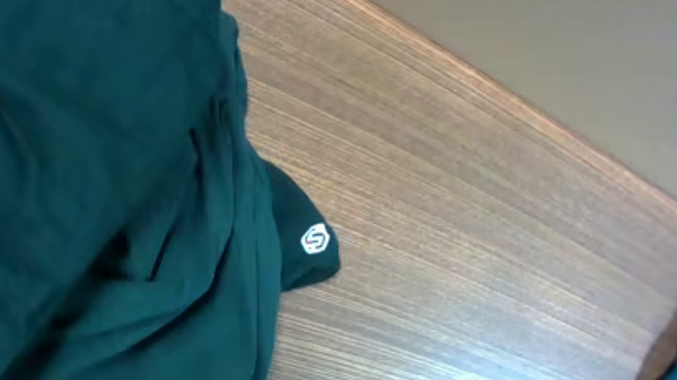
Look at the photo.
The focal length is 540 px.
Input: In terms of distance to the camera, which is greater: pixel (538, 354) or pixel (17, 45)? Tell me briefly.
Output: Farther: pixel (538, 354)
Input: How far into the scene is pixel (487, 224), counting from the camera? Tell me briefly.
Output: It's roughly 42.4 centimetres from the lens.
Input: Distance from pixel (487, 224) to pixel (32, 271)? Tell me briefly.
Output: Roughly 33.4 centimetres.
Input: Let me know the depth of pixel (264, 48). Tell me briefly.
Output: 36.4 centimetres.
Input: Depth reading at pixel (146, 309)? Tell me briefly.
Output: 21.9 centimetres or so.
Input: pixel (233, 226) vs pixel (32, 271), which is further away
Tell me briefly.
Output: Pixel (233, 226) sits farther back.
Input: Between pixel (538, 354) and pixel (233, 226), what's the distance? Tell me briefly.
Output: About 27.5 centimetres, straight-line.
Input: What's the 3D distance pixel (264, 48) to pixel (17, 45)? Tell me briefly.
Output: Best guess: 20.0 centimetres.
